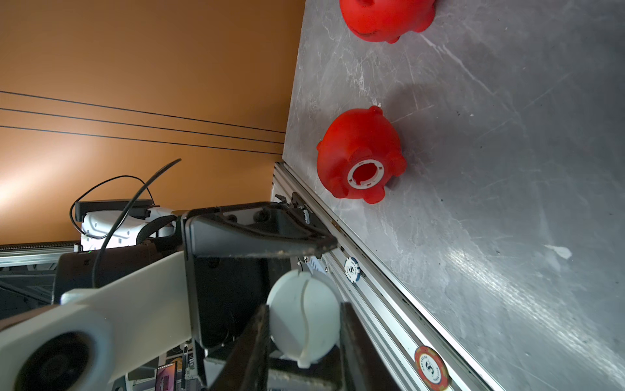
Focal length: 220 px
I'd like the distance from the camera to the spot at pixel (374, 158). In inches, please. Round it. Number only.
10

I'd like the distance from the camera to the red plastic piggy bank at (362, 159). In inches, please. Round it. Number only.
10

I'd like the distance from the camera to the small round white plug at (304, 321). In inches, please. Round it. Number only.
4

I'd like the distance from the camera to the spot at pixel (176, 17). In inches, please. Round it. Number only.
21

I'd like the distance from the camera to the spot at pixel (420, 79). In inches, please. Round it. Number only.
11

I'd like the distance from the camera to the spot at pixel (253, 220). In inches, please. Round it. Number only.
6

